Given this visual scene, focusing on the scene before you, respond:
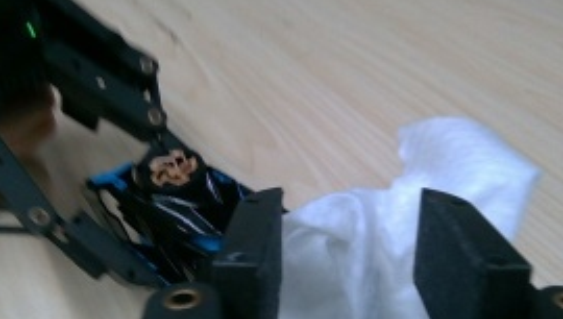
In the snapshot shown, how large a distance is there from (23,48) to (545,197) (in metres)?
0.24

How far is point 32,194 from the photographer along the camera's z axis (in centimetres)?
15.7

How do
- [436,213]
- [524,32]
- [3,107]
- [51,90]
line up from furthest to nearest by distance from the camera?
[524,32], [51,90], [3,107], [436,213]

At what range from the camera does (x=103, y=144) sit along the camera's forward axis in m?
0.27

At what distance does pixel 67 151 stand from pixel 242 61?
131 millimetres

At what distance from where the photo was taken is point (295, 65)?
1.058 feet

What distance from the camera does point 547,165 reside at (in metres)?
0.24

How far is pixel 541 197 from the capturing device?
22.6 centimetres

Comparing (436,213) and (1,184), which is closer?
(436,213)

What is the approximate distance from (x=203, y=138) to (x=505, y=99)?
0.629 ft

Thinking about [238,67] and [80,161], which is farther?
[238,67]

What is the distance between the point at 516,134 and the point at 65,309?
0.25 m

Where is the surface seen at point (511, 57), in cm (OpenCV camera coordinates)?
(16.5, -7.3, 32.0)

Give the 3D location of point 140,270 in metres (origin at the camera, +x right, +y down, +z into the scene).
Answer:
(-0.050, 0.040, 0.164)

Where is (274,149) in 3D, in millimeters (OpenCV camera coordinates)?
(-4, -6, 262)

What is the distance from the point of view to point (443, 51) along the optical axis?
1.077 ft

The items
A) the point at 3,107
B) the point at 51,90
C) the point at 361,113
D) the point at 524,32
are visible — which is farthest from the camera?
the point at 524,32

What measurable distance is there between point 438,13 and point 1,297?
1.149 ft

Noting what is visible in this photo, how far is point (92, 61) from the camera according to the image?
0.628 feet

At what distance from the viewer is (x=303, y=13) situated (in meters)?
0.38

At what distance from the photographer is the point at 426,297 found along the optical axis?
0.09 metres

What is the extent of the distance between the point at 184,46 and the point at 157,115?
174mm

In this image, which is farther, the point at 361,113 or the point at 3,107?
the point at 361,113
